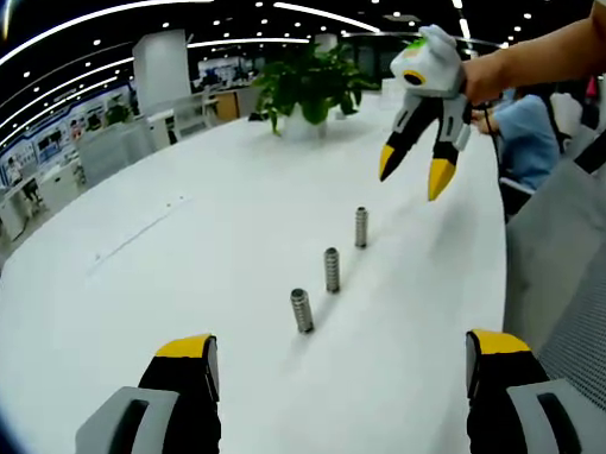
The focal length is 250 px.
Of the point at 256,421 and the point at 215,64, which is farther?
the point at 215,64

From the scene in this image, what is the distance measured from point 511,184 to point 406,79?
901mm

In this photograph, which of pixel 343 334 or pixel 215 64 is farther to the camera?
pixel 215 64

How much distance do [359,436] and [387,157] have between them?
0.314 meters

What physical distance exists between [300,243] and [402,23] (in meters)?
6.311

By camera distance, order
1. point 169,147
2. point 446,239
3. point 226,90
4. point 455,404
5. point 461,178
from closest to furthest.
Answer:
point 455,404
point 446,239
point 461,178
point 169,147
point 226,90

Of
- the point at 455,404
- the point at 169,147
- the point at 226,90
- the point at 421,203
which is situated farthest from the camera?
the point at 226,90

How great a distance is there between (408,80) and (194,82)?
19.547 feet

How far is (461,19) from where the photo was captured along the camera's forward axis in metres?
3.246

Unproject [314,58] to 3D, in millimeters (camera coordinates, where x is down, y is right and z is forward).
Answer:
(-471, 17, 596)

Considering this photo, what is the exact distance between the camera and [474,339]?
0.261 ft

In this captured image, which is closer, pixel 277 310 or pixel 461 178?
pixel 277 310

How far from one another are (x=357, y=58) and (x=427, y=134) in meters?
5.356

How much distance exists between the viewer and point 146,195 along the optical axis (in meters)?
0.565

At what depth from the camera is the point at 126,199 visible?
56.9cm

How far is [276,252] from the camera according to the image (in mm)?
344

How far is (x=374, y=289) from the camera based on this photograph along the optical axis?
272 mm

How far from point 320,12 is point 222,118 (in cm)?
313.0

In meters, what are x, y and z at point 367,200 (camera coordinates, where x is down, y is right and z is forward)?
(-0.047, 0.113, 0.428)

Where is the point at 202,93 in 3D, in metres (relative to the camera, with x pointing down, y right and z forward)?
(-1.587, -1.272, 2.583)

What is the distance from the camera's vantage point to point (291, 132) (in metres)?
0.746

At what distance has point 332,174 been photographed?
0.530 m

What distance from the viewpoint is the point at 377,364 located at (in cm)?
19.9
